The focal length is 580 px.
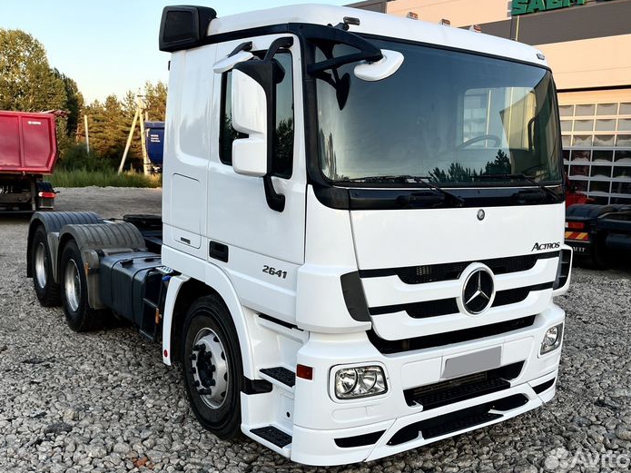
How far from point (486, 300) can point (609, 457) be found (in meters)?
1.37

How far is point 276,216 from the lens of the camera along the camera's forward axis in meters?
2.90

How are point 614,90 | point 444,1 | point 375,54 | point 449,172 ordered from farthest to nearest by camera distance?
1. point 444,1
2. point 614,90
3. point 449,172
4. point 375,54

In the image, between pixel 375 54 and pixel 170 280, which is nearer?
pixel 375 54

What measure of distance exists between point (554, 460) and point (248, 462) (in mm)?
1795

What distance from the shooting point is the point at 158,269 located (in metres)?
4.56

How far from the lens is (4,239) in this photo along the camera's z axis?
11.7 meters

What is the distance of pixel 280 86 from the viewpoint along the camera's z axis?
2854 mm

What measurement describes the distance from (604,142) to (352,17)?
14.5 metres

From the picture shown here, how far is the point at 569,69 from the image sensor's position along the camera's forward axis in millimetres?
15488

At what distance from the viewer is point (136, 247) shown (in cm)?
556

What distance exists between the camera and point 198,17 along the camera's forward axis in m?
3.52

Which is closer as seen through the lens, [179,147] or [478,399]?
[478,399]

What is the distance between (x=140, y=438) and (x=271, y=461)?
850 mm

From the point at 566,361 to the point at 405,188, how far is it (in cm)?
317

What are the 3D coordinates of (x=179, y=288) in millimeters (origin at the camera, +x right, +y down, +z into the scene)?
(-891, 339, 3785)

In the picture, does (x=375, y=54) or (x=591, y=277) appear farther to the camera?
(x=591, y=277)

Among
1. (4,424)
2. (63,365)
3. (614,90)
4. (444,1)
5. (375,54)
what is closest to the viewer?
(375,54)

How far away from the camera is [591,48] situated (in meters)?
15.0

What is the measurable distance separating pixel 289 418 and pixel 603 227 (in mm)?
7526

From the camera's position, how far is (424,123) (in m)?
2.98

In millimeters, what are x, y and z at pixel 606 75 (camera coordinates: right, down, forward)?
(7439, -4115, 14841)

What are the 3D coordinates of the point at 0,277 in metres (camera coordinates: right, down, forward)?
(-4.30, 0.56, 7.89)
